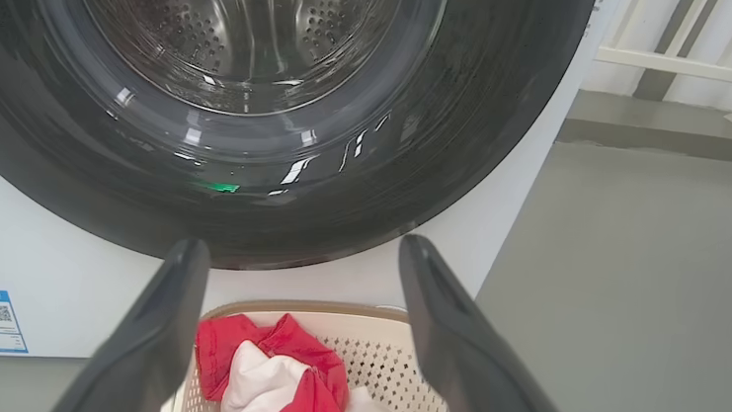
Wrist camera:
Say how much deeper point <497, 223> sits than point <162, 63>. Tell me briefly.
Roughly 3.9 in farther from the camera.
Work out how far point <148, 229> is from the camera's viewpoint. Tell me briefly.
Roughly 16.7 in from the viewpoint.
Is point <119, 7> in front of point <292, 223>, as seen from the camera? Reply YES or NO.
YES.
